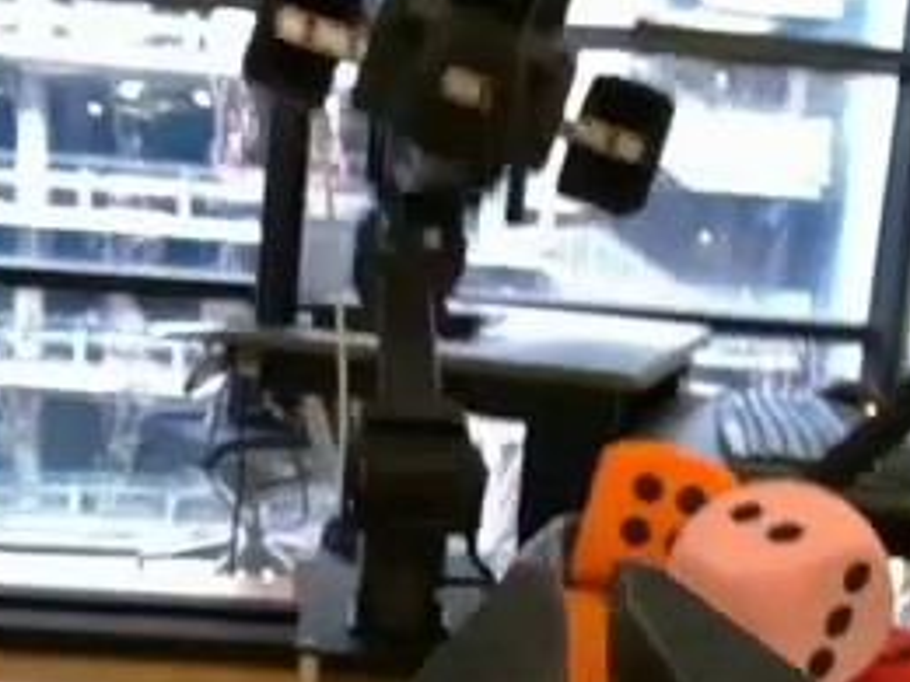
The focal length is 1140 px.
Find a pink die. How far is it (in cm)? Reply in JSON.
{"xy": [782, 557], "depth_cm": 51.6}
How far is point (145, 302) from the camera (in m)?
3.04
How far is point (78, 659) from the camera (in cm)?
71.0
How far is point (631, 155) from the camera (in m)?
0.52
